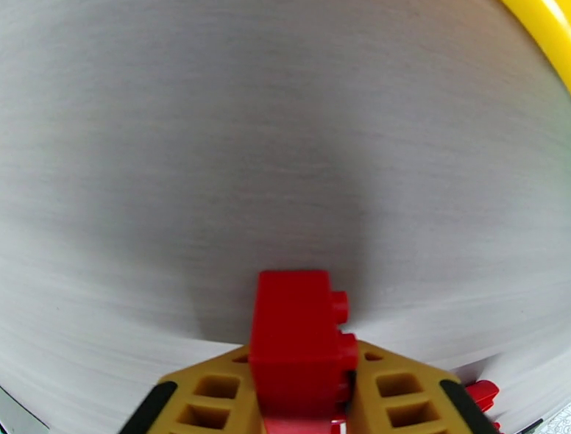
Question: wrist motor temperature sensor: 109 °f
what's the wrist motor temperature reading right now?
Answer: 109 °f

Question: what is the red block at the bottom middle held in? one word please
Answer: gripper

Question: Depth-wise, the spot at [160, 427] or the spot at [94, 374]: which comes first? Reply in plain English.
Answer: the spot at [160, 427]

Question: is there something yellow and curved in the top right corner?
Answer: yes, there is

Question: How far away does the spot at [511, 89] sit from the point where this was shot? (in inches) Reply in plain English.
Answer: The depth is 2.5 in.

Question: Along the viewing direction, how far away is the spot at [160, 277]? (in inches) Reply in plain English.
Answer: Around 3.2 in.

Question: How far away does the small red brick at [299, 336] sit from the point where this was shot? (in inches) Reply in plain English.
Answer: About 2.5 in.

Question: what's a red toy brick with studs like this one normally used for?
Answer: it's for snapping together with other bricks to build things.

